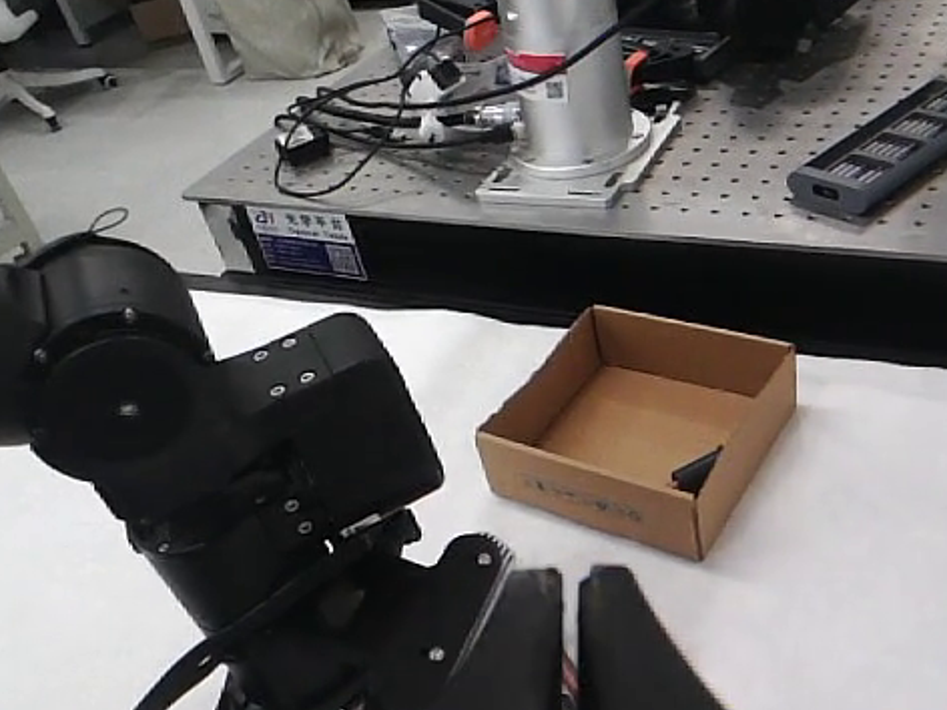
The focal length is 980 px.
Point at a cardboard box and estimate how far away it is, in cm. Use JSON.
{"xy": [608, 490], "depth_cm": 55.0}
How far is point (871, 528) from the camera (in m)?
0.548
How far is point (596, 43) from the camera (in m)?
0.739
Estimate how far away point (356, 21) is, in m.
3.768
